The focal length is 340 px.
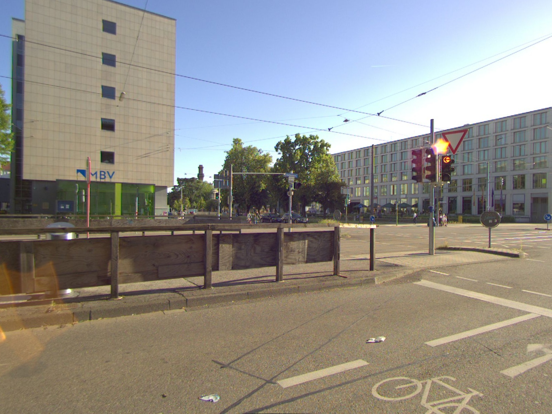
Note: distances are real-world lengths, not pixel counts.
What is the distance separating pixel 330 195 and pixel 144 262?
56443 millimetres

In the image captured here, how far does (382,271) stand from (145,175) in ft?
115

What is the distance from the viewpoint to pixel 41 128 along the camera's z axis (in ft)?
108

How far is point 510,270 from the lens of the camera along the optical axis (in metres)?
8.51

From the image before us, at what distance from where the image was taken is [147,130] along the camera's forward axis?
3784 centimetres

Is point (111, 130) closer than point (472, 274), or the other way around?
point (472, 274)

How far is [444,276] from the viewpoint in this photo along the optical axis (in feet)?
25.1

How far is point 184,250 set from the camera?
18.4 feet

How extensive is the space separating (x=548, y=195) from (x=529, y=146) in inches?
419

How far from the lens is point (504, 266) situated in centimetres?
900

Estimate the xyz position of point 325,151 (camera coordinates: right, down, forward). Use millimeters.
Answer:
(9784, -10635, 67793)

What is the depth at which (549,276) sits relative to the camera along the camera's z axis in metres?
7.75

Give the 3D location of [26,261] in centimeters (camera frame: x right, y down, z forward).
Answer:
(-333, 70, 454)

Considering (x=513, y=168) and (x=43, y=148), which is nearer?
(x=43, y=148)

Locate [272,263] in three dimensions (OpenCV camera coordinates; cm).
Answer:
(-6, 103, 646)

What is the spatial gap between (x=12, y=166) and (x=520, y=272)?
52639 mm

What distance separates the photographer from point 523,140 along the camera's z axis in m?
73.5

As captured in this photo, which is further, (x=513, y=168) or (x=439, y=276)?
(x=513, y=168)

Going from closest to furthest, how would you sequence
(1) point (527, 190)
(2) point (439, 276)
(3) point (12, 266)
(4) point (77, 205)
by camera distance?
(3) point (12, 266)
(2) point (439, 276)
(4) point (77, 205)
(1) point (527, 190)

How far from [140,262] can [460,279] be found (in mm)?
6498

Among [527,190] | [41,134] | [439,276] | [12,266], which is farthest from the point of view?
[527,190]

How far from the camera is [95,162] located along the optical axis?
1390 inches

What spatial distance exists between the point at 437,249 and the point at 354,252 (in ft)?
10.2
